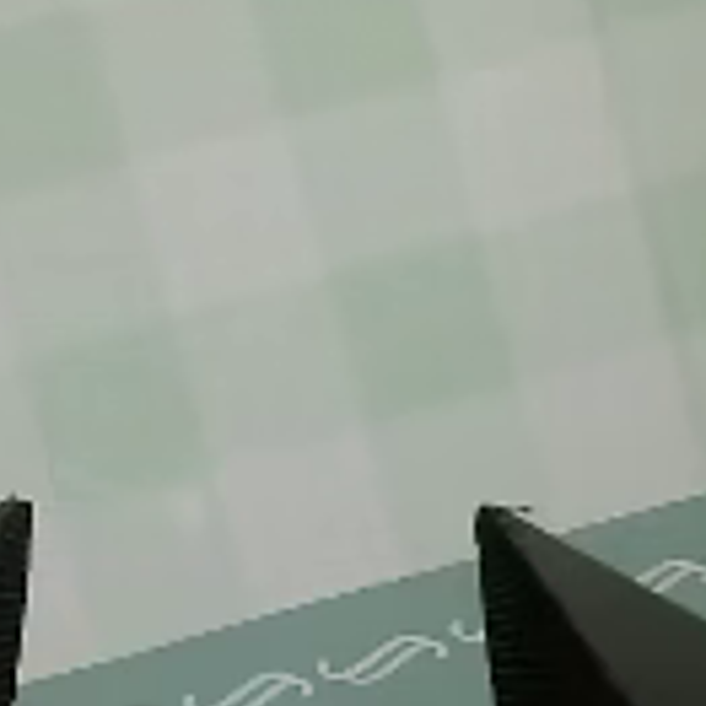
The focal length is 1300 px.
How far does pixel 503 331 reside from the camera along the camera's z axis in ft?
1.052

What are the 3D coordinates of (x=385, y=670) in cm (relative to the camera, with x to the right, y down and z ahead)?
(0.8, 7.9, 32.3)

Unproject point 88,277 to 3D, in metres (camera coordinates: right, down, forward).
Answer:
(-0.064, -0.018, 0.312)

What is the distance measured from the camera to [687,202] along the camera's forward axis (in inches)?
12.67

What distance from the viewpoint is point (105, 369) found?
313mm

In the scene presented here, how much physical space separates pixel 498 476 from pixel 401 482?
0.024m

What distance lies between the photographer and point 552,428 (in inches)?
12.72

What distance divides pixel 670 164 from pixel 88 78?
0.469 feet

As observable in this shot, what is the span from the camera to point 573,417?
0.323 metres

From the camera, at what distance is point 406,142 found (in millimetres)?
316

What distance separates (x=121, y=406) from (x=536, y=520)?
106 millimetres

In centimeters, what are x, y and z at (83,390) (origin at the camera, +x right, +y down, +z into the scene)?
(-6.6, 0.9, 31.3)

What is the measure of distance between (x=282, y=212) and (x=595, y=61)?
0.276 feet

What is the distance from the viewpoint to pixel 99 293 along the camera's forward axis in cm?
31.2

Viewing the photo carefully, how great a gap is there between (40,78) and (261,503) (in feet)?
0.383

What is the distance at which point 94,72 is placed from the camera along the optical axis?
30.9 cm

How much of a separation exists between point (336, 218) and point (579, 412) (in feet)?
0.251

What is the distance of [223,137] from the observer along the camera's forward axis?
0.312 metres
